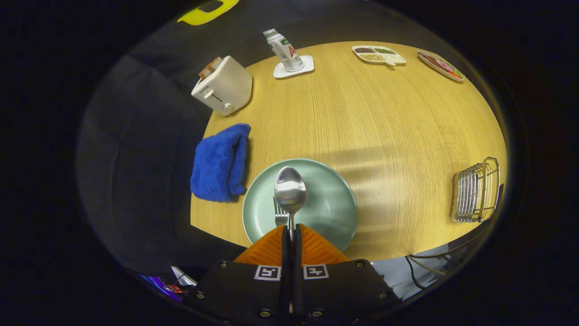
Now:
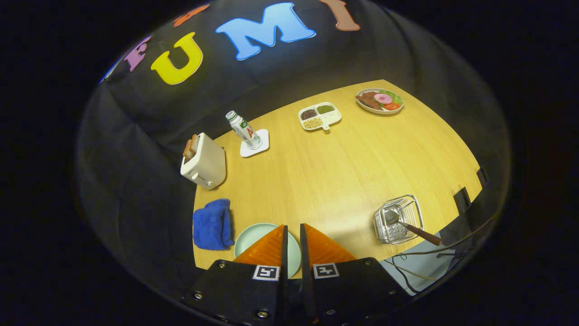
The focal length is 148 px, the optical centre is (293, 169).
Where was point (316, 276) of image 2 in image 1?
on the gripper
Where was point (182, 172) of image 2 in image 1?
[194, 91]
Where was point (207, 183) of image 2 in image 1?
[224, 105]
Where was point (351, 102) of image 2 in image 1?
[413, 56]
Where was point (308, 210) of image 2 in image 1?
[373, 146]
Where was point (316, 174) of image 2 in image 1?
[384, 105]
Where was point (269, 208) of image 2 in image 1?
[310, 139]
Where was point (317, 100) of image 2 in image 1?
[373, 44]
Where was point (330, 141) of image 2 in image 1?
[397, 77]
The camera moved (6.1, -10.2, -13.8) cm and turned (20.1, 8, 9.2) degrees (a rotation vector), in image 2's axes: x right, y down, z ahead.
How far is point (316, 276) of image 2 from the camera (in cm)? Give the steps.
Match in image 1: it moves with the camera, so can't triangulate
Estimated depth ≈ 5.8 cm
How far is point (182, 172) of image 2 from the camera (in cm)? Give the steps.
Match in image 1: (194, 91)
Lens distortion: too large to triangulate
Estimated depth ≈ 44.3 cm
